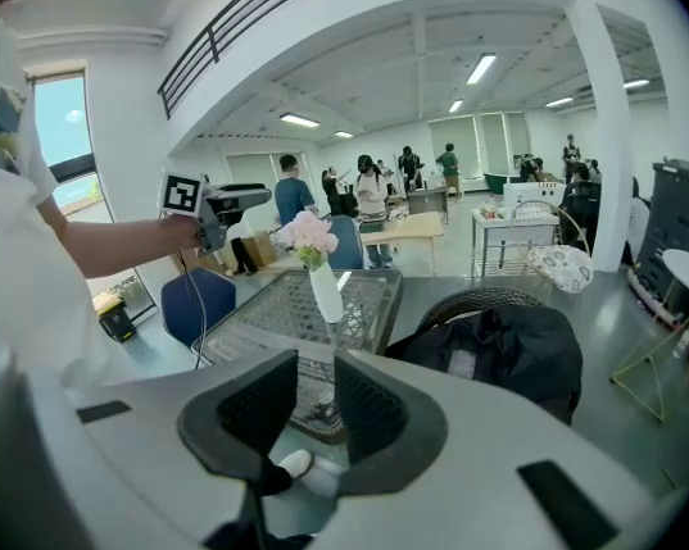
Operator: If you measured straight from the vase at (329, 296) to the surface at (442, 346) with a ruler, what would you get?
Robot: 16.0 in
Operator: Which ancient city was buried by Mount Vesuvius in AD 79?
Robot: Pompeii was buried by the eruption of Mount Vesuvius in AD 79.
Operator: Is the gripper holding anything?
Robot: No, its jaws are open and empty.
Operator: How far is the surface at (384, 313) beyond the surface at (238, 190) as seen from the camera?
Robot: 10.7 in, approximately.
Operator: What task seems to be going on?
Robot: Someone seems to be using hand-held grippers near a vase of flowers, perhaps to pick it up or arrange it.
Operator: So how far is the surface at (384, 313) from the surface at (238, 190)?
Robot: That's roughly 20.3 in.
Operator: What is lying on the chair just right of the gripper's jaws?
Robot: A black bag or jacket
